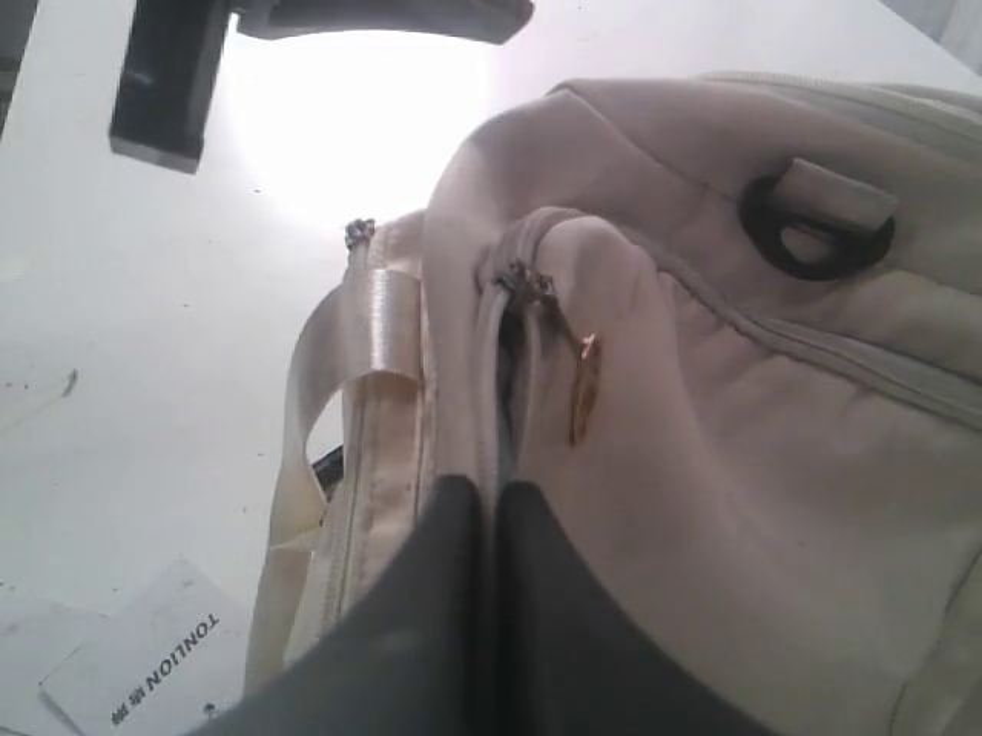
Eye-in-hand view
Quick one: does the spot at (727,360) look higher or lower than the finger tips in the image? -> higher
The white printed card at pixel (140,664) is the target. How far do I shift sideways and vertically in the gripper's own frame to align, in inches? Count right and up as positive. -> -5.2, -5.8
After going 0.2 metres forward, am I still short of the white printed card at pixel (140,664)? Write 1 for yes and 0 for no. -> 0
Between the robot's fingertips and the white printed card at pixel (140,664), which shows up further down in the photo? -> the white printed card at pixel (140,664)
